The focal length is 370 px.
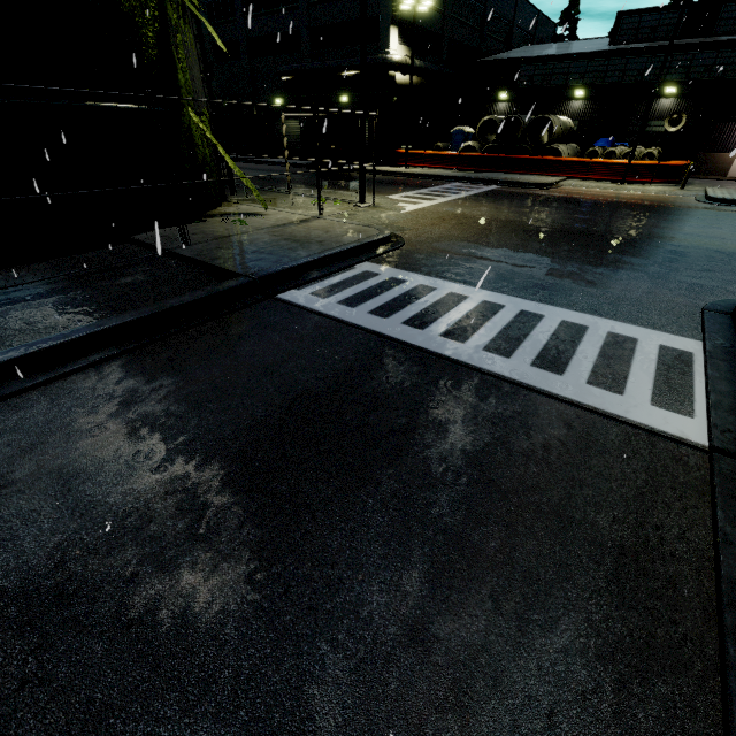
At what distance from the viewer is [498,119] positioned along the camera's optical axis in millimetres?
28172

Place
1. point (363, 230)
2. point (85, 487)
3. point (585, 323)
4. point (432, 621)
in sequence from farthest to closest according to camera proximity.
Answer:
point (363, 230) → point (585, 323) → point (85, 487) → point (432, 621)

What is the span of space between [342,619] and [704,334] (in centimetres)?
684

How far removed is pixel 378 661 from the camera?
2209 millimetres

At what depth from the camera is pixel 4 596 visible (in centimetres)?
248

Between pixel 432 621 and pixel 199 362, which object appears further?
pixel 199 362

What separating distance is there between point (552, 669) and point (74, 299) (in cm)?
811

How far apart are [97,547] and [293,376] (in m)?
2.57

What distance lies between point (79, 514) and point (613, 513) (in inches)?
174

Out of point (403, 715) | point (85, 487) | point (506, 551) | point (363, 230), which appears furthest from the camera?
point (363, 230)

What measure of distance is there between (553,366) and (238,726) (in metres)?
4.88

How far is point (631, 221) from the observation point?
1368 centimetres

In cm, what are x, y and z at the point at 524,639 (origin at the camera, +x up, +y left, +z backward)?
(-171, -99, -232)

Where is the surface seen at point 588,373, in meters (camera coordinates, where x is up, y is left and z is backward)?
(-0.07, -2.95, -4.92)

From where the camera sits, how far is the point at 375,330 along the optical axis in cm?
588

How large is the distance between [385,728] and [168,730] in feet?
3.77

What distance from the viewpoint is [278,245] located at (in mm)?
9078

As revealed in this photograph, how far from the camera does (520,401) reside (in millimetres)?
4371

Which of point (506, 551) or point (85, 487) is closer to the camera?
point (506, 551)

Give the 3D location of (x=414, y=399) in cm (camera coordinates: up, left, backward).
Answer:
(-38, -55, -438)

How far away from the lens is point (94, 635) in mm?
2301

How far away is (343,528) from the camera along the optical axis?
2.95m

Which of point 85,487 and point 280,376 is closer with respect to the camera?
point 85,487
